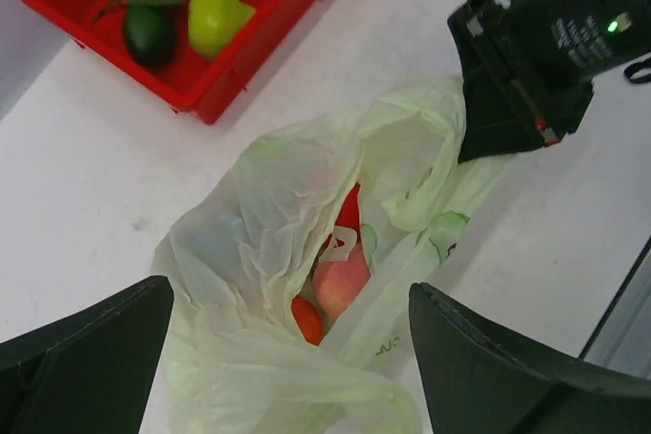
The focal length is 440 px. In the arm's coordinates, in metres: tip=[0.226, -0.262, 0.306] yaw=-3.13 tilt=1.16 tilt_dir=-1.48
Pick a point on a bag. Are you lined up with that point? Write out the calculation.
Bag: at (411, 205)
Spot straight below the gripper: (339, 328)
Gap right in the image ≈ 0.054 m
Gap up in the image ≈ 0.087 m
Image right, in the arm's axes = (cos(yaw), sin(yaw)) = (cos(-3.13), sin(-3.13)) = (-1.000, -0.012)
Image up, in the arm's axes = (-sin(yaw), cos(yaw)) = (0.012, -1.000)
Move = gap right × image right + gap up × image up = 0.054 × (-1.000, -0.012) + 0.087 × (0.012, -1.000) = (-0.053, -0.088) m
Target = tip + move = (0.226, -0.262) + (-0.053, -0.088) = (0.173, -0.350) m
Length of the move = √((-0.053)² + (-0.088)²) = 0.103 m
Lined up (within 0.02 m)? 0.103 ≥ 0.02, so no
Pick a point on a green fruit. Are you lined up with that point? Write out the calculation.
Green fruit: at (219, 15)
Spot straight below the gripper: (339, 328)
Gap right in the image ≈ -0.129 m
Gap up in the image ≈ 0.330 m
Image right, in the arm's axes = (cos(yaw), sin(yaw)) = (cos(-3.13), sin(-3.13)) = (-1.000, -0.012)
Image up, in the arm's axes = (-sin(yaw), cos(yaw)) = (0.012, -1.000)
Move = gap right × image right + gap up × image up = -0.129 × (-1.000, -0.012) + 0.330 × (0.012, -1.000) = (0.133, -0.328) m
Target = tip + move = (0.226, -0.262) + (0.133, -0.328) = (0.359, -0.590) m
Length of the move = √(0.133² + (-0.328)²) = 0.354 m
Lined up (within 0.02 m)? 0.354 ≥ 0.02, so no
